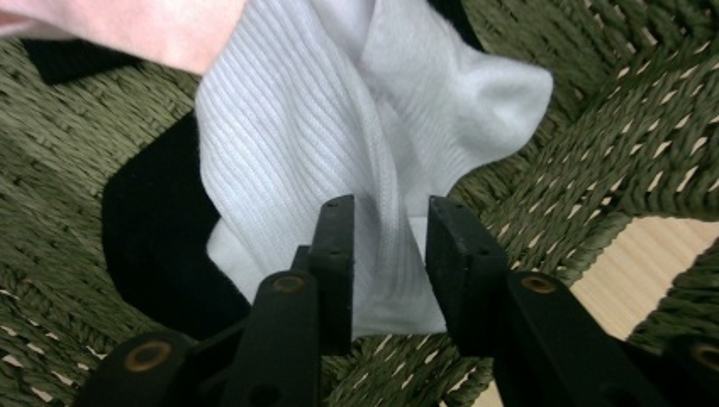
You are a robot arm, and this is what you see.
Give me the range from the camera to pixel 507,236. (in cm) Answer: 14.6 centimeters
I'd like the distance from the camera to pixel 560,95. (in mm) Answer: 174 millimeters
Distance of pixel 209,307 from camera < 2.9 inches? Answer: nope
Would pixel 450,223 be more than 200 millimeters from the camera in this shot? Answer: nope
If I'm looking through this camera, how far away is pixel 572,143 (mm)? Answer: 159 millimeters
